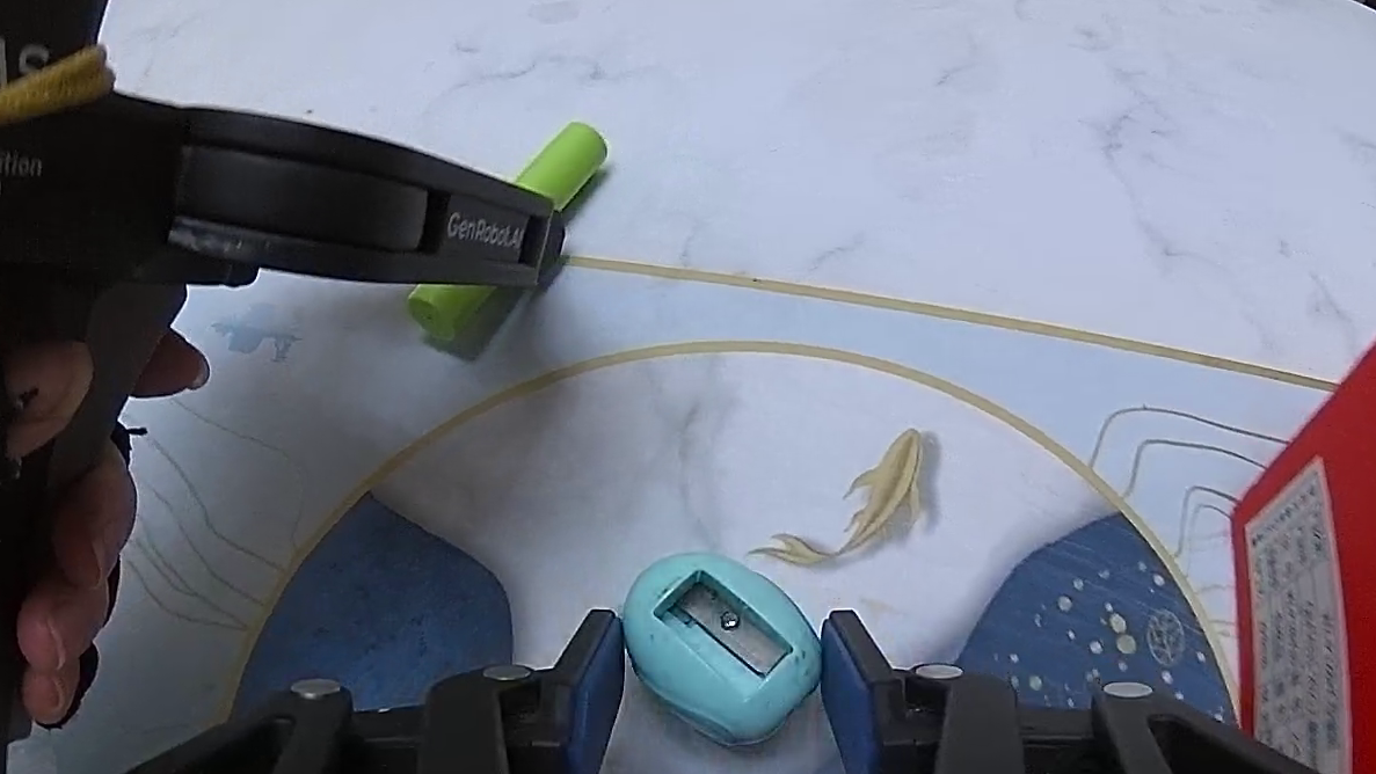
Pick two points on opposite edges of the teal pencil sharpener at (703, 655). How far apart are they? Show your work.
Real size ≈ 2.7 cm
Edges: (660, 700), (774, 584)
Apparent size = √((774 − 660)² + (700 − 584)²) = 163 px
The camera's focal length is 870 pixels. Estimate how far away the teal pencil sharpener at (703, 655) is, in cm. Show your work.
Distance from the camera = focal length × real size ÷ apparent size = 870 × 2.7 ÷ 163 = 14.4 cm
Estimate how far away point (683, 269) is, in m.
0.246
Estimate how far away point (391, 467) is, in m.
0.216
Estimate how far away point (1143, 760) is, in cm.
7.1
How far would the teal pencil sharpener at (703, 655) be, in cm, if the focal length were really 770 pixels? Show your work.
Distance from the camera = focal length × real size ÷ apparent size = 770 × 2.7 ÷ 163 = 12.8 cm
